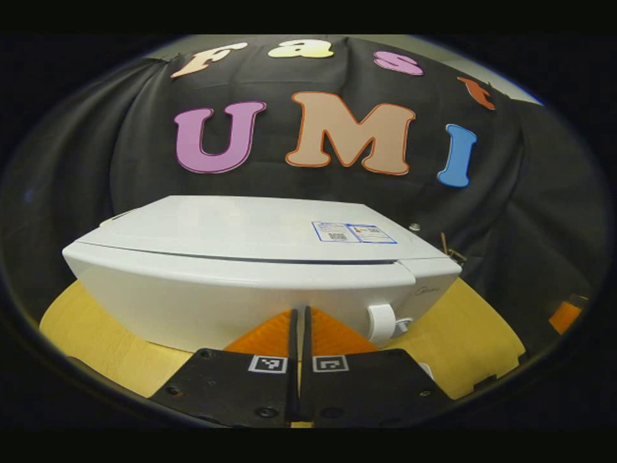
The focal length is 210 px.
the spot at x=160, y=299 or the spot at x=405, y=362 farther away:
spot at x=160, y=299
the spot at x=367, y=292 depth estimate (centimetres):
13.9
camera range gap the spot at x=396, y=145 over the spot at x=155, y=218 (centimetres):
31.8
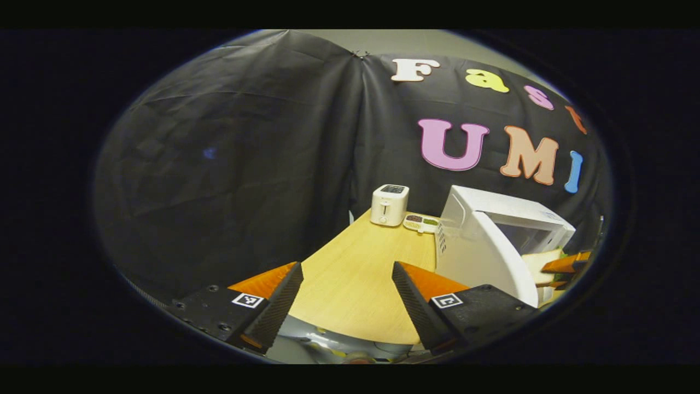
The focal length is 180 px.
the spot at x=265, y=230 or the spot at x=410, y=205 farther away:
spot at x=410, y=205
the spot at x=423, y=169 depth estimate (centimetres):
75.1
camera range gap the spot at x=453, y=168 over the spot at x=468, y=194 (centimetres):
26.7
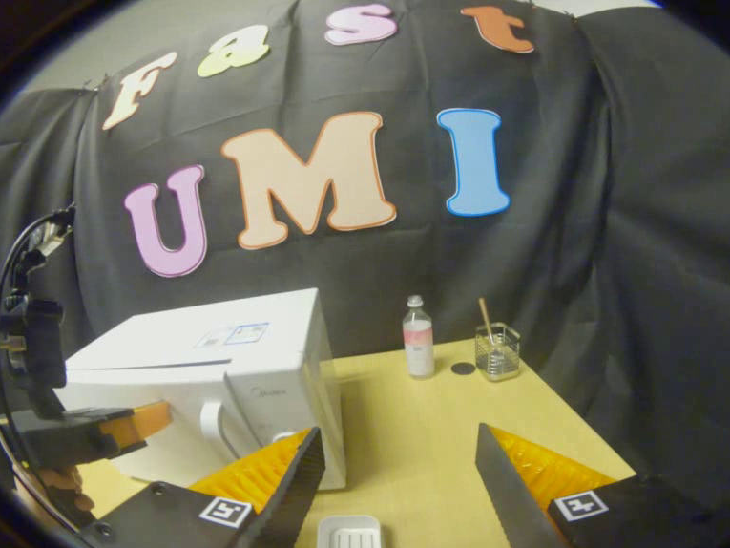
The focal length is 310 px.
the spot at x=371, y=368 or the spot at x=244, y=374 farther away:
spot at x=371, y=368
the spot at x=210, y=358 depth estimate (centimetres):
29.3
